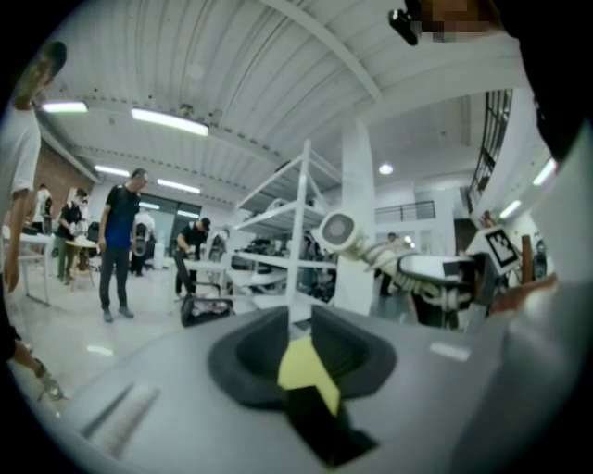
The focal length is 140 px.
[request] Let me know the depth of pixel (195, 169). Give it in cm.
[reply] 292.5 centimeters
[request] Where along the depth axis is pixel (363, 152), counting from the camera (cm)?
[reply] 117.8 centimeters
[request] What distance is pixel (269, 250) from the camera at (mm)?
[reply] 1961 millimeters
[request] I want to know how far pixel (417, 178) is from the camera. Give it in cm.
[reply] 509.9 centimeters
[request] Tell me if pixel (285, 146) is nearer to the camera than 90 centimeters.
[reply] nope
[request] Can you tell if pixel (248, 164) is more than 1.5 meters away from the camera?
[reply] yep
